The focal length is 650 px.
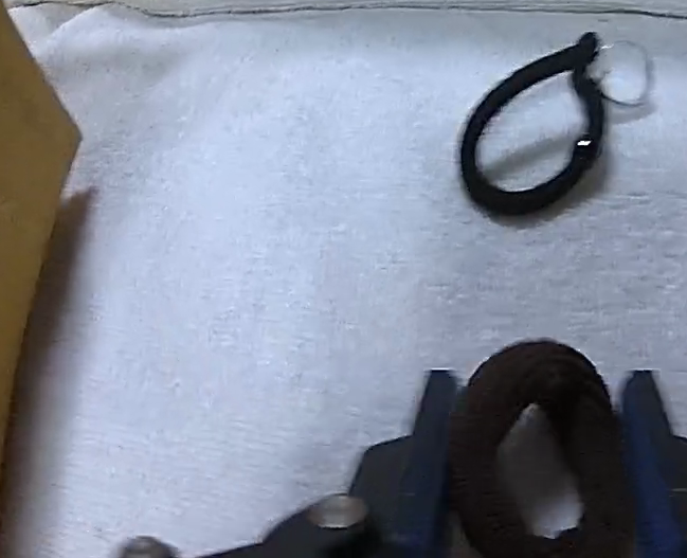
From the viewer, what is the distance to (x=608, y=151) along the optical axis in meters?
0.159

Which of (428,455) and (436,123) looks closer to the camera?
(428,455)

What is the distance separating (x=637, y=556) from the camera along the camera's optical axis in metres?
0.106

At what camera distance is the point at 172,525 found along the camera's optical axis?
12.6 centimetres

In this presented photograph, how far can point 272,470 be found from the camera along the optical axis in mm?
129

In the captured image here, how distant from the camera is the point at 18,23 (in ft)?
0.763

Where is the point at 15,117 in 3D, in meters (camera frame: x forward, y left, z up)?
(0.142, 0.083, 0.036)

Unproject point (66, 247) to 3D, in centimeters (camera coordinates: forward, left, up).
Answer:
(16.9, 7.8, 0.7)

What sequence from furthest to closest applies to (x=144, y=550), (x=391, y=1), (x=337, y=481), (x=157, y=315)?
(x=391, y=1) > (x=157, y=315) > (x=337, y=481) > (x=144, y=550)

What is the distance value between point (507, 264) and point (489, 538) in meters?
0.067

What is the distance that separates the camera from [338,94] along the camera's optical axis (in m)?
0.185

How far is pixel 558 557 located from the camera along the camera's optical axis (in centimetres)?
9.8

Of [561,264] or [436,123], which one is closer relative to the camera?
[561,264]

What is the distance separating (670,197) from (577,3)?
0.086m

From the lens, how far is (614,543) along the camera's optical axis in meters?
0.100

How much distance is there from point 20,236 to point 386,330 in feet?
0.305

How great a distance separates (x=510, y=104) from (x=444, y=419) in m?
0.102

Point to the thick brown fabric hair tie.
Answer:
[541, 481]
